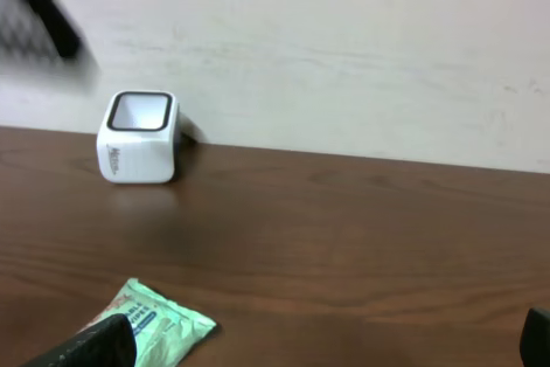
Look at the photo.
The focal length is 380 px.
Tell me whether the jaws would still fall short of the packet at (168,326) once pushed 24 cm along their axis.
no
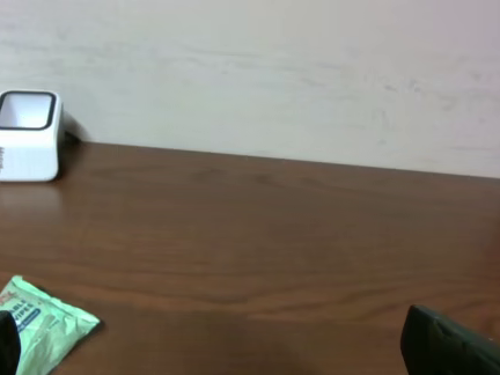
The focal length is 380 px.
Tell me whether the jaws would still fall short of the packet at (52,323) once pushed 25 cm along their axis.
no
